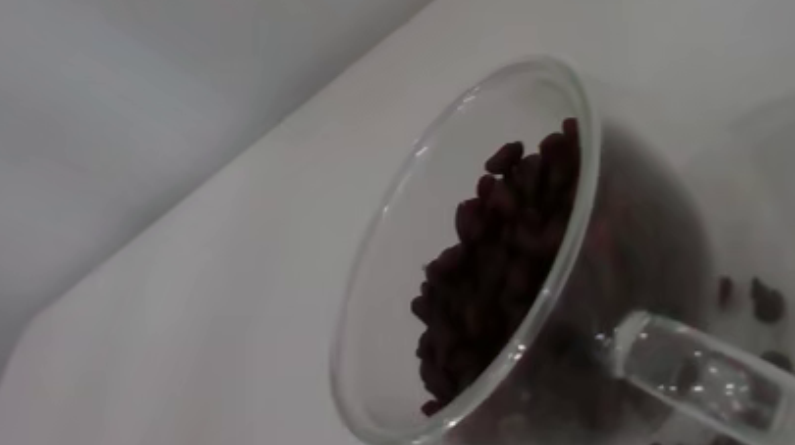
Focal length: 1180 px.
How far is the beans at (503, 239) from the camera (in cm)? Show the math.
Actual size ~ 6.6 cm
Edges: (425, 387), (568, 118)
Apparent size = sqrt((568 - 425)**2 + (387 - 118)**2) = 305 px
Distance from the camera = focal length * actual size / apparent size = 1180 * 6.6 / 305 = 25.5 cm
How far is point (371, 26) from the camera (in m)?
0.569
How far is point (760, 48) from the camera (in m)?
0.318
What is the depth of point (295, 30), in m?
0.575
